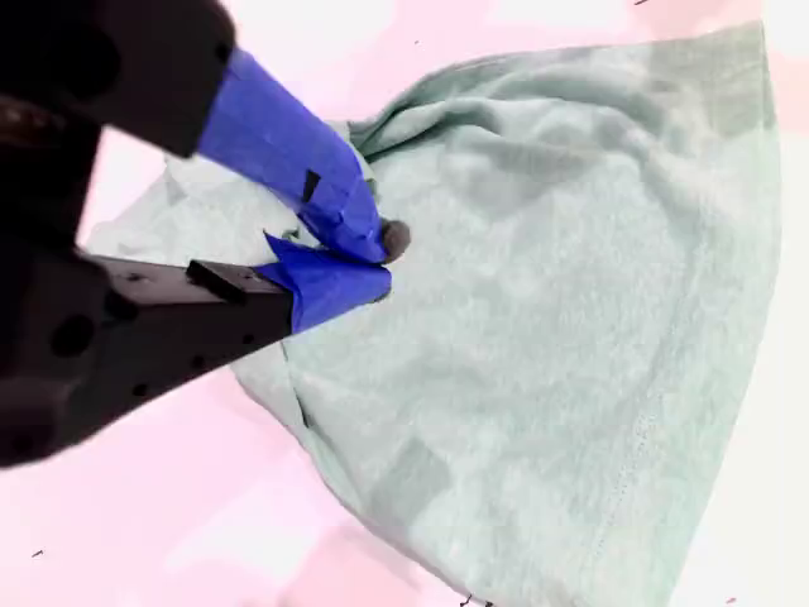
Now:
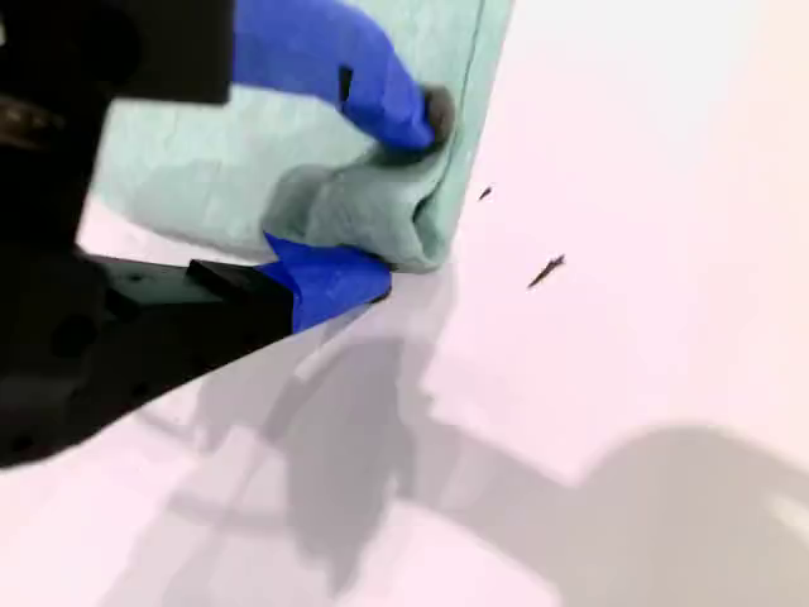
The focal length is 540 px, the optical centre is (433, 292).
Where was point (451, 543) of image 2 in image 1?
out of view
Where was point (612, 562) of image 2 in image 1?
out of view
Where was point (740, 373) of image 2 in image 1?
out of view
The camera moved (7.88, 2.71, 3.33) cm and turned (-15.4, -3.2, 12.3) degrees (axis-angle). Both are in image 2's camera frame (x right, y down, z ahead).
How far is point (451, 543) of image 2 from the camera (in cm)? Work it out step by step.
In image 1: out of view, so can't triangulate
Estimated depth ≈ 10.4 cm
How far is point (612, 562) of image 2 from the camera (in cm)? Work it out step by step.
In image 1: out of view, so can't triangulate
Estimated depth ≈ 9.1 cm
